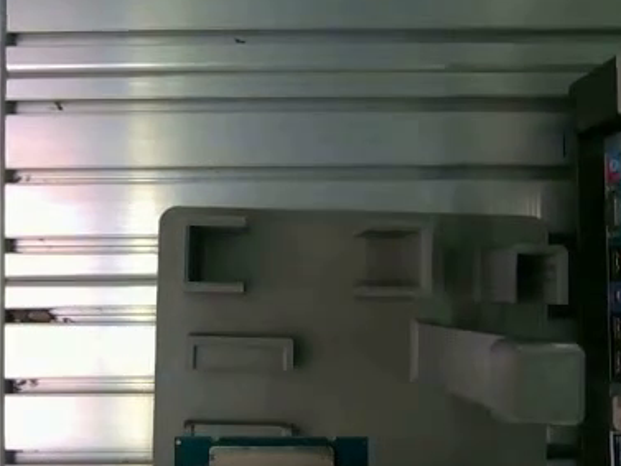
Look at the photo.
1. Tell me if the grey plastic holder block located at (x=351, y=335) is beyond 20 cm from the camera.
yes
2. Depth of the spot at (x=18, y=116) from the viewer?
It's roughly 35.6 cm from the lens.
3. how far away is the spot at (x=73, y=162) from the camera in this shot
35.9 cm, roughly.
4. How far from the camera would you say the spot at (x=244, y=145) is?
Close to 37.1 cm.
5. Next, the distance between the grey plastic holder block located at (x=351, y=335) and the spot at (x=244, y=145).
That's roughly 12.2 cm.
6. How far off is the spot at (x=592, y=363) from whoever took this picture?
About 37.0 cm from the camera.
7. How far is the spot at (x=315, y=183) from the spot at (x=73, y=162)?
roughly 13.8 cm
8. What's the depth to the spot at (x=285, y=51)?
37.8 cm or so.
